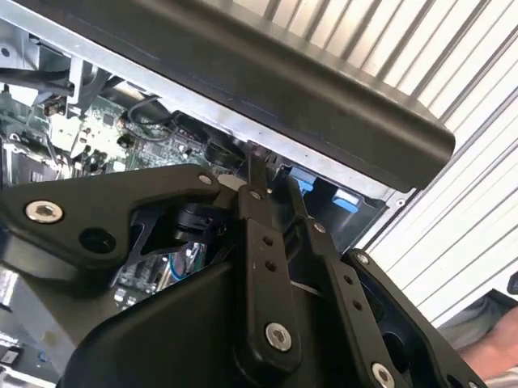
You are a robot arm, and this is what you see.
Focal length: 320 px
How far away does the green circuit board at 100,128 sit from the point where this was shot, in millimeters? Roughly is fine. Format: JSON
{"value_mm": 358}
